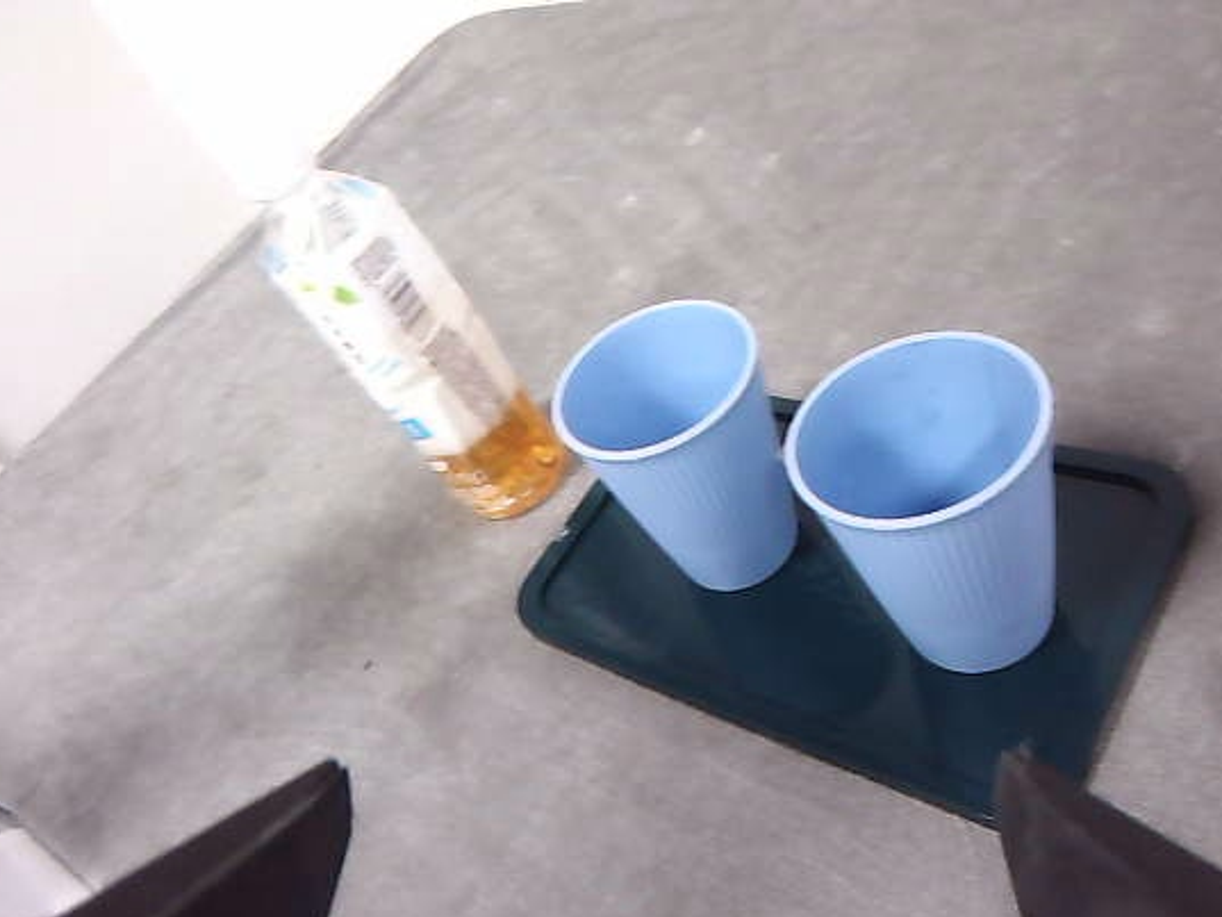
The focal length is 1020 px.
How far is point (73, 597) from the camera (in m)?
0.658
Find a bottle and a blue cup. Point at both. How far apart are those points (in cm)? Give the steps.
Bottle: pixel (344, 251), depth: about 41.1 cm
Blue cup: pixel (663, 408), depth: about 43.0 cm
Offset in the image plane: about 14.0 cm
Depth offset = 43.0 - 41.1 = 1.9 cm
Straight-line distance = sqrt(offset in the image plane^2 + depth offset^2) = sqrt(14.0^2 + 1.9^2) = 14.1 cm
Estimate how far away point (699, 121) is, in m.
0.711
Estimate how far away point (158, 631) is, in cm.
60.2
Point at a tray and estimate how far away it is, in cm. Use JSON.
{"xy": [795, 658], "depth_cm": 41.6}
